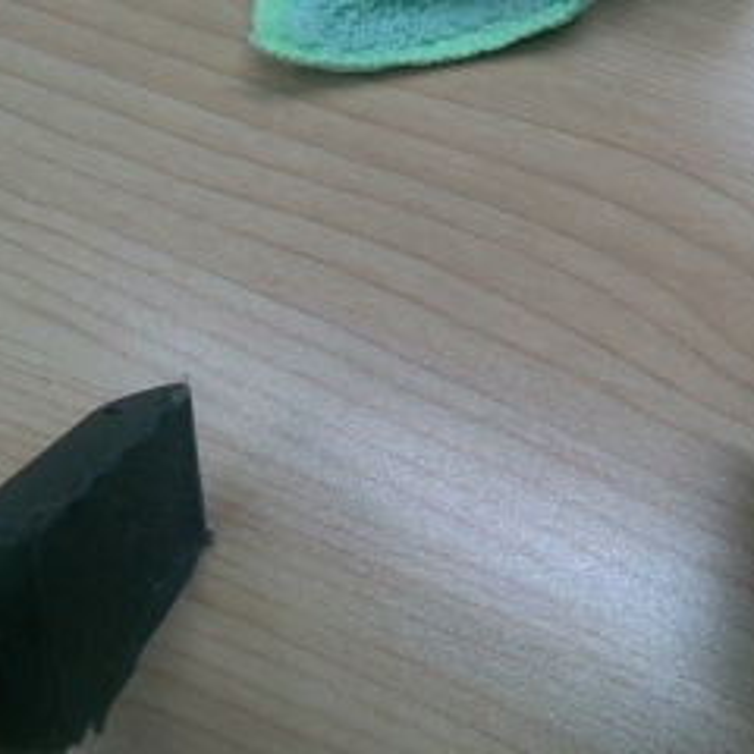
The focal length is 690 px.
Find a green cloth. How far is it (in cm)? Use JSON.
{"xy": [337, 36], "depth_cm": 14.2}
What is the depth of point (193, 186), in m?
0.13
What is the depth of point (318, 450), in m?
0.10
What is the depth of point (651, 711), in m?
0.09
